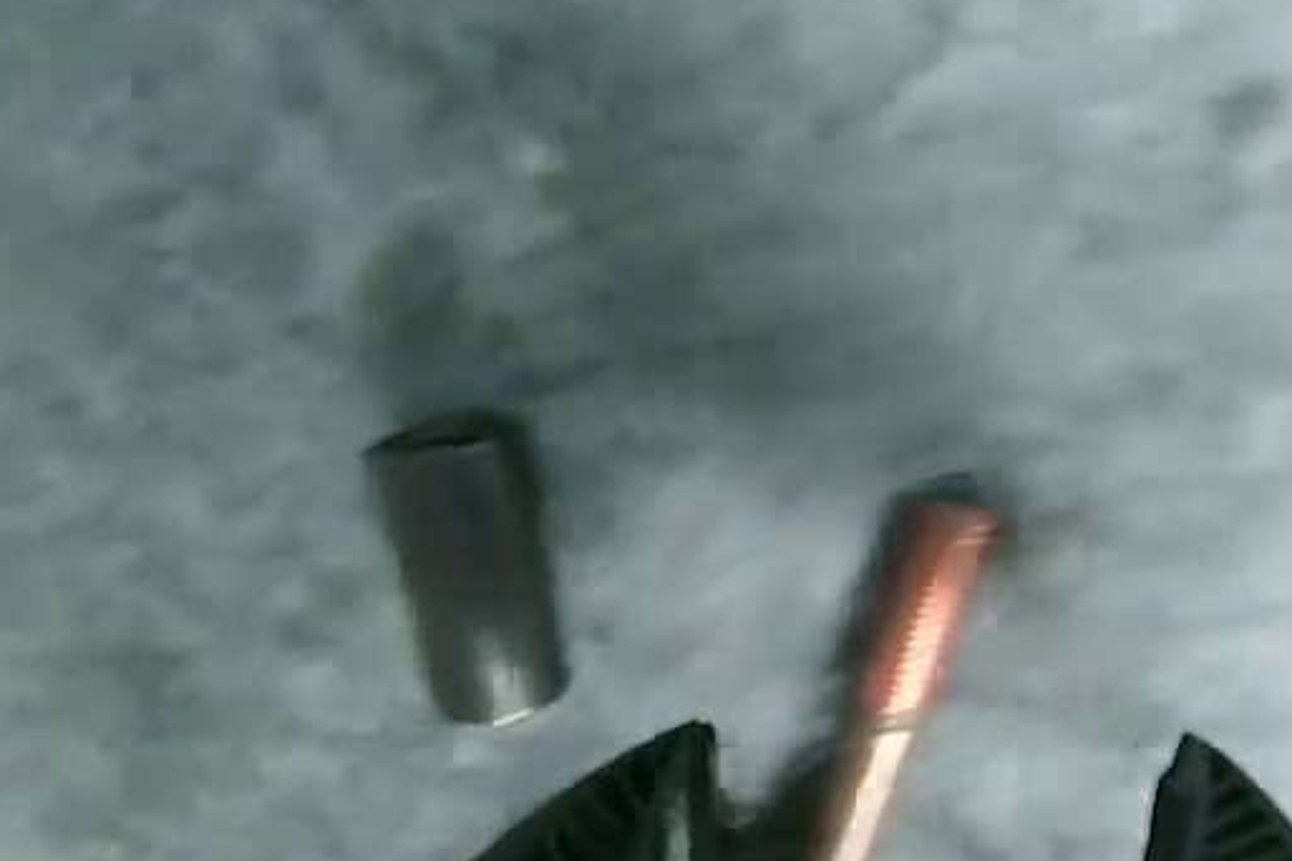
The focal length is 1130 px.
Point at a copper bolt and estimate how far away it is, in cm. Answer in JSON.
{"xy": [880, 686], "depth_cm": 13.8}
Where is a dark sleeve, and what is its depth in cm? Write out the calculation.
Pixel: (469, 570)
Opposite edges: (438, 415), (523, 716)
Size in pixels = √((523 − 438)² + (716 − 415)²) = 313 px
Actual size ≈ 3.7 cm
Depth = focal length × actual size ÷ size in pixels = 1130 × 3.7 ÷ 313 = 13.4 cm
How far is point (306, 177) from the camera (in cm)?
12.8
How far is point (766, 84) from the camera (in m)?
0.12
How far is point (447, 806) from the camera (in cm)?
15.2
